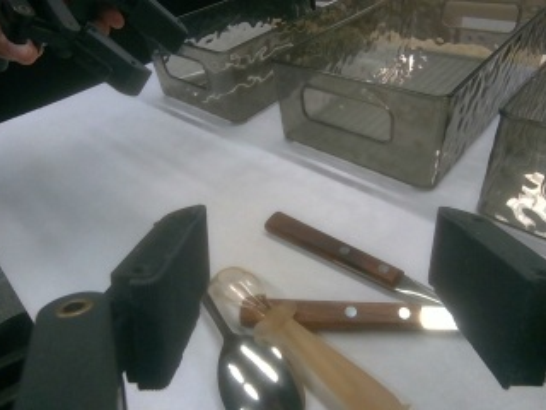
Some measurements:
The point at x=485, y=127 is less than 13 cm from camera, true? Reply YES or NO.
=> NO
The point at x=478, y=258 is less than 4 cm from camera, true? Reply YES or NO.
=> NO
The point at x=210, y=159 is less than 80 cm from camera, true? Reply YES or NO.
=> YES
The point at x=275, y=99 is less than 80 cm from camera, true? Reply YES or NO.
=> YES
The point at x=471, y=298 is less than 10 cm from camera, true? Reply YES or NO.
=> YES
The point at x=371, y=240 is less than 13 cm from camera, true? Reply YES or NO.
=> NO
